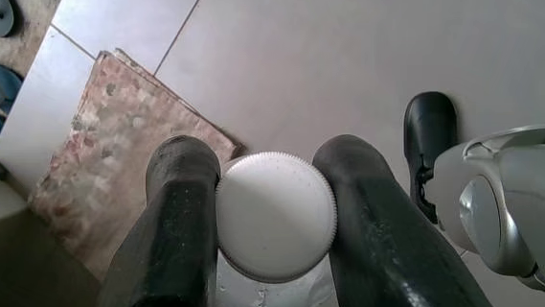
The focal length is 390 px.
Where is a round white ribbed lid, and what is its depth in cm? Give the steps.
Position in the image: (275, 206)
Edge pixels: (276, 153), (276, 281)
Span in the image = 281 - 153 = 128 px
Physical span ≈ 2.6 cm
Distance from the camera = focal length × physical span / span in the image = 390 × 2.6 / 128 = 7.9 cm
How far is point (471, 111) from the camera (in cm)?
57.2
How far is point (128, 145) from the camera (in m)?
0.734
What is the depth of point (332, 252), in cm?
8.3
